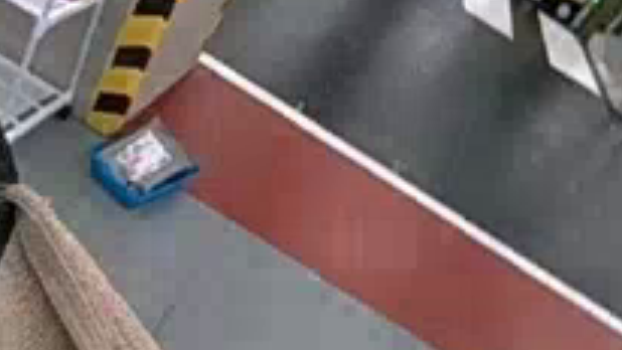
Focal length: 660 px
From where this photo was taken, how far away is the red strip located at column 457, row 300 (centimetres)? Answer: Approximately 250.6 centimetres.
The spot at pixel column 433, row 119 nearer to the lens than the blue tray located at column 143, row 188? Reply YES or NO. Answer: NO.
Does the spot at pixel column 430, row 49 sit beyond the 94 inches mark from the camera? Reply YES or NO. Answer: YES.
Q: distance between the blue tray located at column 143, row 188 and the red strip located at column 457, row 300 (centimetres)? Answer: Approximately 126.7 centimetres.
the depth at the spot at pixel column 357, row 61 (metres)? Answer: Approximately 3.876 metres.
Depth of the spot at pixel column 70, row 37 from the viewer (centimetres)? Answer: Approximately 196.0 centimetres.
